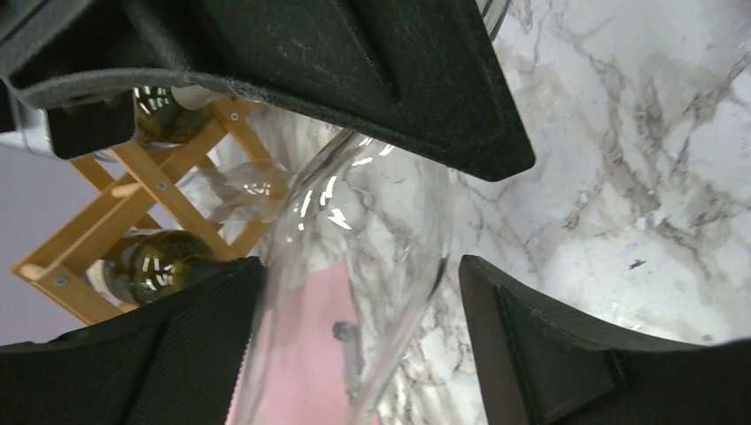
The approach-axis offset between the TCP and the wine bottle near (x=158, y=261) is 9.3 centimetres.
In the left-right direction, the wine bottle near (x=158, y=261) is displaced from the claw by 17.4 centimetres to the left.
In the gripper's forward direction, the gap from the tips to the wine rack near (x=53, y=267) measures 7.3 centimetres.
